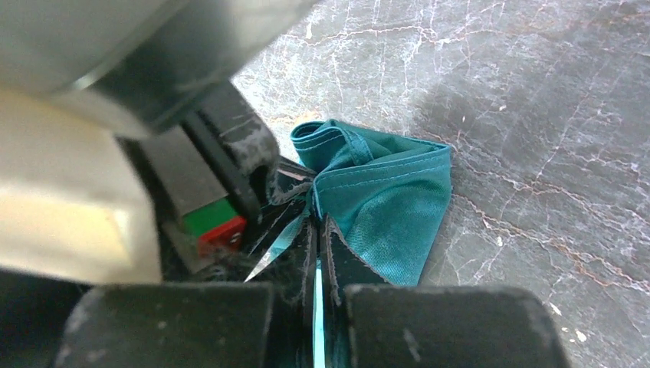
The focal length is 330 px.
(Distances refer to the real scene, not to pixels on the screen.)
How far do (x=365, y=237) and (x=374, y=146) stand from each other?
0.045 metres

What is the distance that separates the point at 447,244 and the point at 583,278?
0.050 meters

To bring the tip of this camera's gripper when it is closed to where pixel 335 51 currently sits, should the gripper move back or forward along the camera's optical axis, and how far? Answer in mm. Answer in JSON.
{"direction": "forward", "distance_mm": 45}

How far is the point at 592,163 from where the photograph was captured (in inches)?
4.58

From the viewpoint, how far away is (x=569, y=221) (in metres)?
0.121

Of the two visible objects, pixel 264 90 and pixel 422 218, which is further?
pixel 264 90

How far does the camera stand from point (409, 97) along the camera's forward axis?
0.535ft

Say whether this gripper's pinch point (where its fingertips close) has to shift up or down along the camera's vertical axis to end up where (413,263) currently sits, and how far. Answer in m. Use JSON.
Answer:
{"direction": "down", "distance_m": 0.019}

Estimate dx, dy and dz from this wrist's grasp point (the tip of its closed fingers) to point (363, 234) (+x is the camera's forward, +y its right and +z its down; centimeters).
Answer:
(1.3, 2.1, 0.7)

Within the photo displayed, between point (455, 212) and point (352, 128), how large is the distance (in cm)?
6.6

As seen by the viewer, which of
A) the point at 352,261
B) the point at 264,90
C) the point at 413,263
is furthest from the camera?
the point at 264,90

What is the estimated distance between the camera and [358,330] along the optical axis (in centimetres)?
3.1

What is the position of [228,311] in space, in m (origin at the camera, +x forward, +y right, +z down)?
(0.032, -0.009, 0.012)

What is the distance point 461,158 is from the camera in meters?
0.146

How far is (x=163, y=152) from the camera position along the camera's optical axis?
53 millimetres

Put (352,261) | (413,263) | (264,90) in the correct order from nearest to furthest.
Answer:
1. (352,261)
2. (413,263)
3. (264,90)

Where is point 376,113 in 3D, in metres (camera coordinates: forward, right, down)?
(0.175, 0.028, -0.038)

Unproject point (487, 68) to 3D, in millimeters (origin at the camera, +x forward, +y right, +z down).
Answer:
(140, 70, -49)

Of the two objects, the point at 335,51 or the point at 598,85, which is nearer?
the point at 598,85

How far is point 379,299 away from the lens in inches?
1.29

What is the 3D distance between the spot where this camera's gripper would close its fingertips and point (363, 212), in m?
0.023

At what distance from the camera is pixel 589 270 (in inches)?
4.60

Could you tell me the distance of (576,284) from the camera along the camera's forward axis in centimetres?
11.9

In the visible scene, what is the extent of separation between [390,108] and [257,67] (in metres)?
0.120

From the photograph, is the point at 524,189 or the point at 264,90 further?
the point at 264,90

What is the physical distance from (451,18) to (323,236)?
4.57 inches

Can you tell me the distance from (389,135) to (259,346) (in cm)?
14.2
